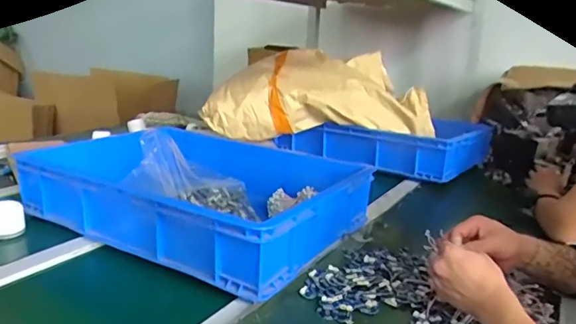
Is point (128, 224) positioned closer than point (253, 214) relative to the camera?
Yes

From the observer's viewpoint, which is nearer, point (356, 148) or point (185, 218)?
point (185, 218)

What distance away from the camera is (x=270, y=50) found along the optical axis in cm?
223.0

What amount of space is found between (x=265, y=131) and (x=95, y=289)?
0.686 metres

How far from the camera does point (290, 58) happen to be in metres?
1.475

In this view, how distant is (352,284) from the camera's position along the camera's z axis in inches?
28.20

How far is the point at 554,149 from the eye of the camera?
4.980 ft

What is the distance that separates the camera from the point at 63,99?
2447mm

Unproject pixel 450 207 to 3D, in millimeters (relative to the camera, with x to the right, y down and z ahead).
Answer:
(433, 121, 1253)

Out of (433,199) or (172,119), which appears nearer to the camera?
(433,199)

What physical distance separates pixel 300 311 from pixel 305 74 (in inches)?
34.01

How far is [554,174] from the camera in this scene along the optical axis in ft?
4.650

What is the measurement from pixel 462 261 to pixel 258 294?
0.276 meters

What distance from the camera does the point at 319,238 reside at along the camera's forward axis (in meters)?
0.820

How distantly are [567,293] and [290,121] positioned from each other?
807mm

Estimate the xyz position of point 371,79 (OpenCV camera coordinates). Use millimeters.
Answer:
(250, -248, 1414)

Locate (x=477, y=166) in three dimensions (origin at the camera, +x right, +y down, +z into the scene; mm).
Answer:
(631, 17, 1568)

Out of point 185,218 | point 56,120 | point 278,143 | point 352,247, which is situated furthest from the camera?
point 56,120

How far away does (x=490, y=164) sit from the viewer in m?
1.535

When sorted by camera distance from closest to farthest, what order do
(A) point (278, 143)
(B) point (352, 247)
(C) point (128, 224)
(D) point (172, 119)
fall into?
1. (C) point (128, 224)
2. (B) point (352, 247)
3. (A) point (278, 143)
4. (D) point (172, 119)

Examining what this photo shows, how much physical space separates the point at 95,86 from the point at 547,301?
2.226 metres

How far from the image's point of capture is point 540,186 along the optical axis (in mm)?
1328

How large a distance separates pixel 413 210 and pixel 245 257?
0.619 metres
